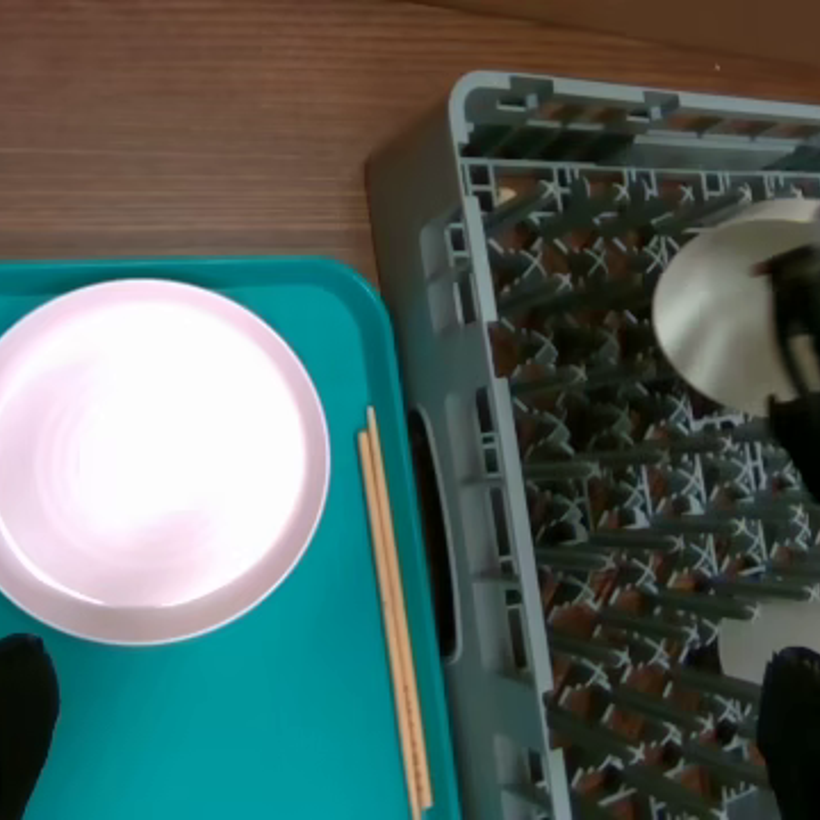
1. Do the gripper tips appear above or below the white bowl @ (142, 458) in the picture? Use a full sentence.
The gripper tips appear below the white bowl @ (142, 458) in the picture.
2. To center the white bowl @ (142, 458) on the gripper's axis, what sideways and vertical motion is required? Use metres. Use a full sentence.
In the gripper's own frame, pointing the fingers straight at the white bowl @ (142, 458) calls for a shift of 0.142 m left and 0.123 m down.
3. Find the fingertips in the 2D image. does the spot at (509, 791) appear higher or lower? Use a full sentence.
The spot at (509, 791) is lower in the 2D image.
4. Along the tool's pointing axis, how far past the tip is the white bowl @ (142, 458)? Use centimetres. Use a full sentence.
The white bowl @ (142, 458) lies ahead of the gripper tips, along the gripper axis, by 27.0 cm.
